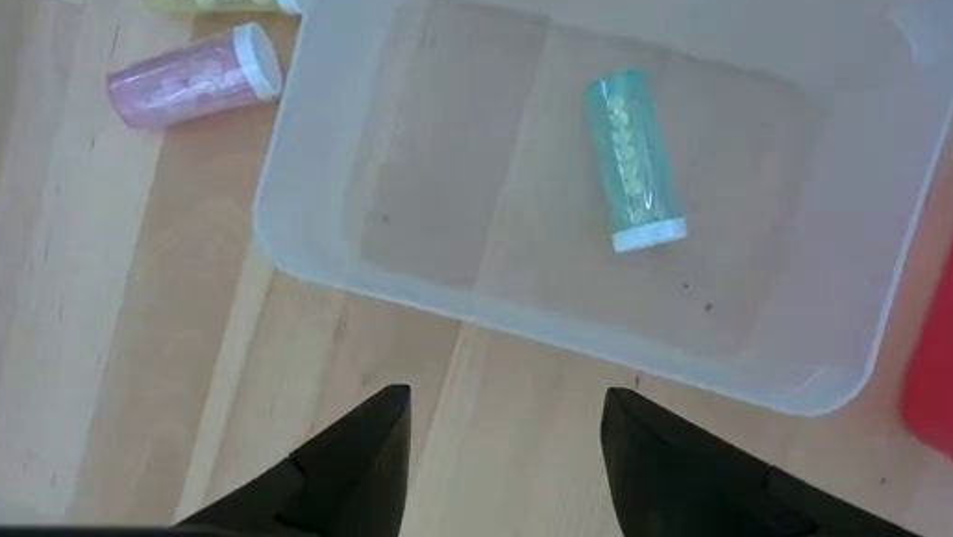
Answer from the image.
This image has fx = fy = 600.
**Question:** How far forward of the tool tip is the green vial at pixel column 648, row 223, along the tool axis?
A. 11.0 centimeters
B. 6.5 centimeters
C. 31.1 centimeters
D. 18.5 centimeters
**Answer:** A

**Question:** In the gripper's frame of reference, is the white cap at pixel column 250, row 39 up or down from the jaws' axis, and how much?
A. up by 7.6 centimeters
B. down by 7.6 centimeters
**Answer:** A

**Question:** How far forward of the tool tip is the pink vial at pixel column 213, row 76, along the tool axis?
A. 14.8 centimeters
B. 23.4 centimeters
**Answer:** A

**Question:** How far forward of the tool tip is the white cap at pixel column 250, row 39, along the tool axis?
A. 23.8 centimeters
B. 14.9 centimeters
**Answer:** B

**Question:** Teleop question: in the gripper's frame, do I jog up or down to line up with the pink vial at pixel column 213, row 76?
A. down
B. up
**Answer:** B

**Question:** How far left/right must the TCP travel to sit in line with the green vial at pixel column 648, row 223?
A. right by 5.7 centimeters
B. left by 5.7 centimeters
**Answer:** A

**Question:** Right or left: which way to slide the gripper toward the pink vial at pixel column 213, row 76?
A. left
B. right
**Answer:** A

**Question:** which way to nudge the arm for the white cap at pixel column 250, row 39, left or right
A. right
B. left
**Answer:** B

